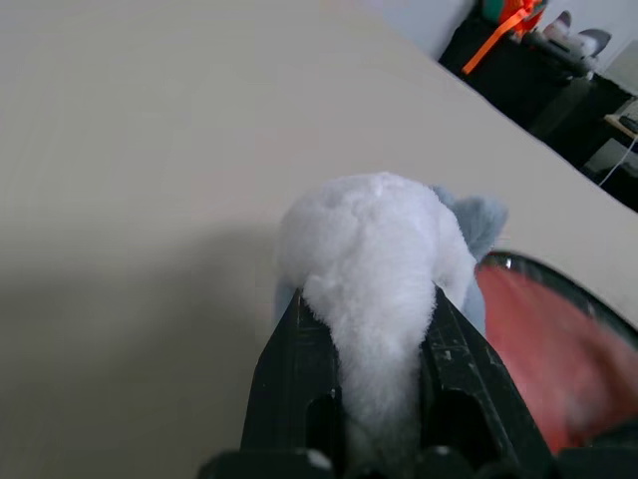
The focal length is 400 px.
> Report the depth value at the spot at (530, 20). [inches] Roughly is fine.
44 in
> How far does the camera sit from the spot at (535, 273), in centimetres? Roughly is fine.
27 cm
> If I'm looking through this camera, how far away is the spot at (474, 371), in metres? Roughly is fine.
0.06 m
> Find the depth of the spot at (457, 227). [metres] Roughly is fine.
0.10 m
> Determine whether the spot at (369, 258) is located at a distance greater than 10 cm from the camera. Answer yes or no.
no
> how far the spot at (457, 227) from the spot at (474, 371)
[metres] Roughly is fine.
0.05 m
